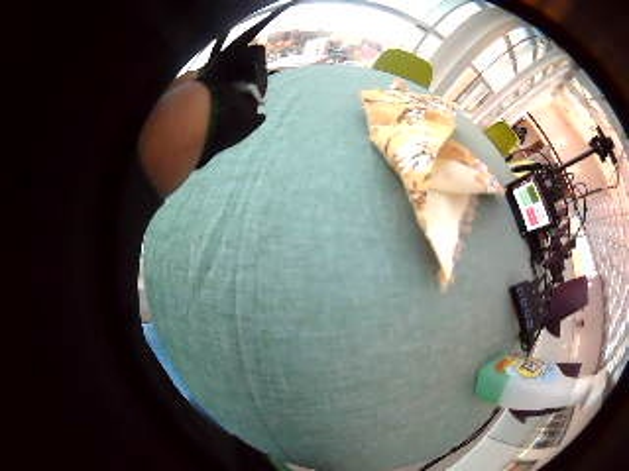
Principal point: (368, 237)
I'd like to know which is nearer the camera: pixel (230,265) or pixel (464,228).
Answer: Pixel (230,265).
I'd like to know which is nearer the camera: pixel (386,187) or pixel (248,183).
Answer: Pixel (248,183).
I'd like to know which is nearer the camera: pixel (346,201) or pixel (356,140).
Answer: Pixel (346,201).
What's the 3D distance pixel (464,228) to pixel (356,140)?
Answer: Around 17.0 centimeters.
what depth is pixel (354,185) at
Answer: Around 14.4 centimeters.
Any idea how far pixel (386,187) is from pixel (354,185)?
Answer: Around 3.2 centimeters.
